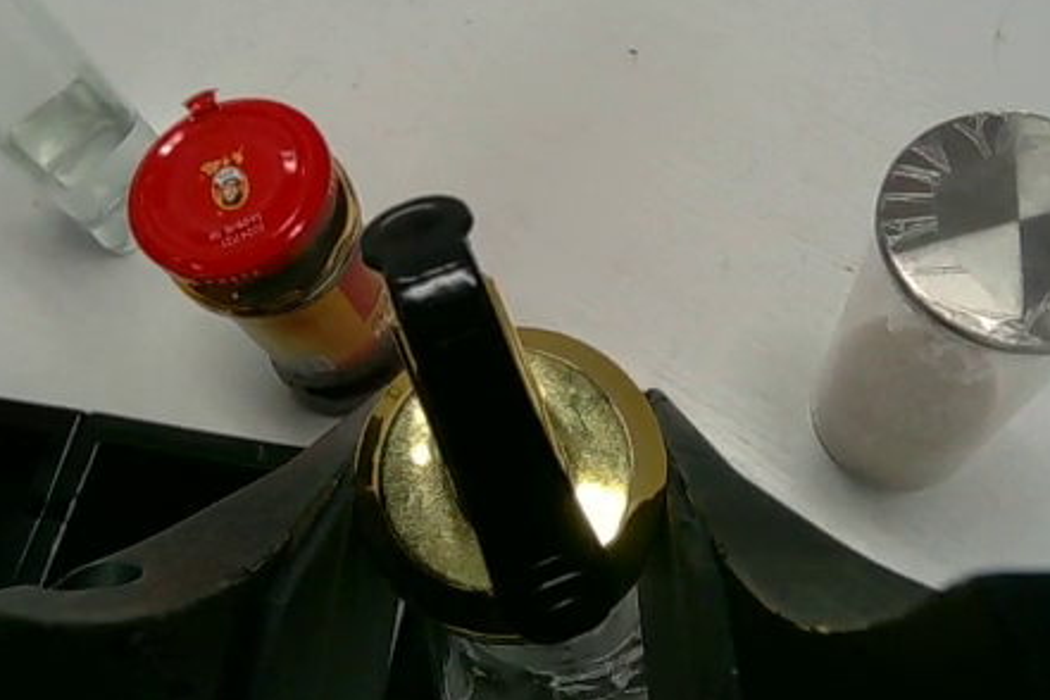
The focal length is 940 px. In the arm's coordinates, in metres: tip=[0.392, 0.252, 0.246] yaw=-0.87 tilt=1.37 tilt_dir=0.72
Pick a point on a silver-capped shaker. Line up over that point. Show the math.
Silver-capped shaker: pixel (977, 294)
Spot straight below the gripper: (523, 410)
Offset right in the image ≈ 0.101 m
Offset up in the image ≈ 0.056 m
Image right, in the arm's axes = (cos(yaw), sin(yaw)) = (cos(-0.87), sin(-0.87)) = (0.645, -0.764)
Image up, in the arm's axes = (-sin(yaw), cos(yaw)) = (0.764, 0.645)
Move = offset right * image right + offset up * image up = 0.101 * (0.645, -0.764) + 0.056 * (0.764, 0.645) = (0.108, -0.041) m
Target = tip + move = (0.392, 0.252) + (0.108, -0.041) = (0.500, 0.211) m
Distance to move = sqrt(0.108^2 + (-0.041)^2) = 0.116 m
Already lined up (within 0.02 m)? 0.116 >= 0.02, so no
